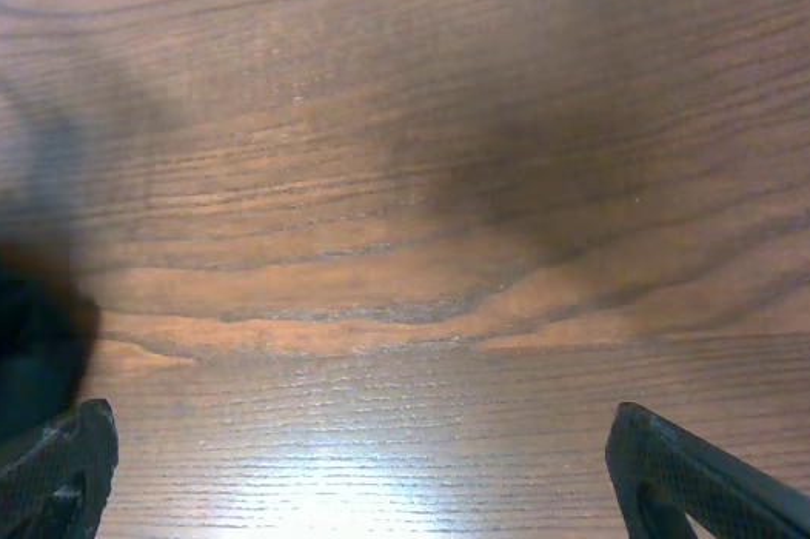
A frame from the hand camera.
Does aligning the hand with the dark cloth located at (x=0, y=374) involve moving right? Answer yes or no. no
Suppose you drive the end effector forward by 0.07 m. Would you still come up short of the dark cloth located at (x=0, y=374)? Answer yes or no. yes
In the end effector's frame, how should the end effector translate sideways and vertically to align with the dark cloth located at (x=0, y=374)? left: 0.178 m; down: 0.081 m
